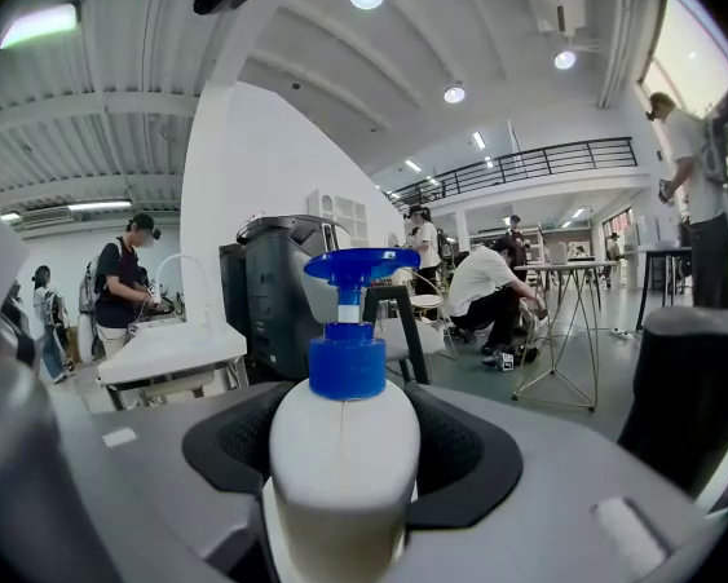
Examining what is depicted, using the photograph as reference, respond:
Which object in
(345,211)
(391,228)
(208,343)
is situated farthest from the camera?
(391,228)

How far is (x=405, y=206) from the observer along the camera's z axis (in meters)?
6.356

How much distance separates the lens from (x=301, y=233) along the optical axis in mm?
1011

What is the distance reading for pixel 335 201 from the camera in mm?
2628

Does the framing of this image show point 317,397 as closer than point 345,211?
Yes

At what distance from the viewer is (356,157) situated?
5.858 meters

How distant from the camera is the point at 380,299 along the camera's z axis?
0.544 m

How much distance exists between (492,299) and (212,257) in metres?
1.960

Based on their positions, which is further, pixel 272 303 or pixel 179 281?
pixel 179 281

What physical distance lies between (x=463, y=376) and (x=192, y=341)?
142.0 cm

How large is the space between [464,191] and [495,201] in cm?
85.9

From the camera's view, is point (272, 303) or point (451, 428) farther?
point (272, 303)

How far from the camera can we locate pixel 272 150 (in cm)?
204.7

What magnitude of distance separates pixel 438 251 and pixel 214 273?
2.344 metres

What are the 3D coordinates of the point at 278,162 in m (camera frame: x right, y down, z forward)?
(-1.083, -1.679, 2.126)

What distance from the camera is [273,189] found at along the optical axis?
208.3 centimetres

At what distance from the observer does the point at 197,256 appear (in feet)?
3.193

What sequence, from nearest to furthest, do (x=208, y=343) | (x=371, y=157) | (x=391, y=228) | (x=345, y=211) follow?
(x=208, y=343)
(x=345, y=211)
(x=391, y=228)
(x=371, y=157)

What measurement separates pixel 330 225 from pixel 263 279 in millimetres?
522

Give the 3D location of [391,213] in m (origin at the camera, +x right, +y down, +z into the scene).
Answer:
(0.573, -1.613, 3.911)

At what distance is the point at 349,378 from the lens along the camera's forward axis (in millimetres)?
68

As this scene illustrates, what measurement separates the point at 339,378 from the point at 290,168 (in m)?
2.915

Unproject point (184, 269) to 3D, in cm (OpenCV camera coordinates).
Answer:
(-108.9, -13.6, 92.1)
